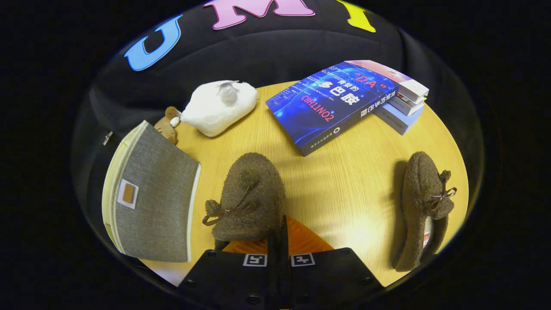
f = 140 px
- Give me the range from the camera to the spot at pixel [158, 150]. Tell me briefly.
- 0.168 m.
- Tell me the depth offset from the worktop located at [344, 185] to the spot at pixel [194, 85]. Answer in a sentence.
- I'd say 0.222 m.
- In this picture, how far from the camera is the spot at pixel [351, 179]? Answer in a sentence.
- It's about 0.202 m away.
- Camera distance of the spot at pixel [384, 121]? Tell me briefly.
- Somewhere near 0.246 m.
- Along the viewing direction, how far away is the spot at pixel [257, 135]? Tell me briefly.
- Maybe 0.309 m.
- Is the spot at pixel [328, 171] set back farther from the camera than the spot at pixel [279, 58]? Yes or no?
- no
